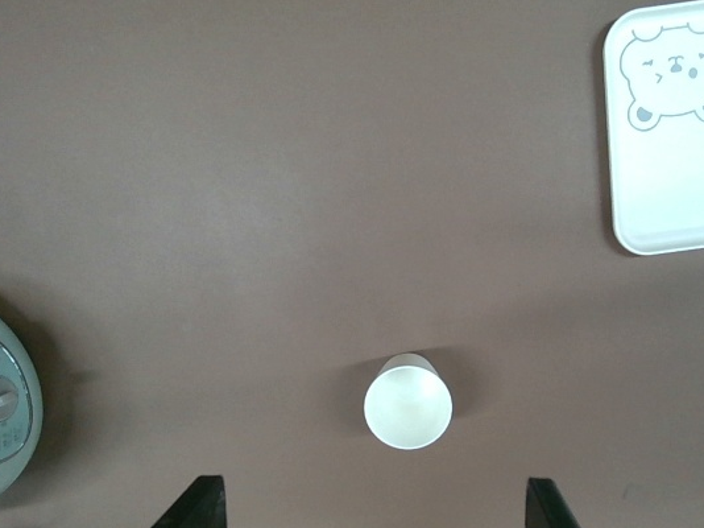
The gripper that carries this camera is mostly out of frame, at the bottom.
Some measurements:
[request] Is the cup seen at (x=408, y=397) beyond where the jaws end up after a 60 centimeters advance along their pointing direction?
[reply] no
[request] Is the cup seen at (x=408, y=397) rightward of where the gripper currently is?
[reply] yes
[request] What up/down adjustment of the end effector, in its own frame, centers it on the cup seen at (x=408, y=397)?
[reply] 3.8 centimeters down
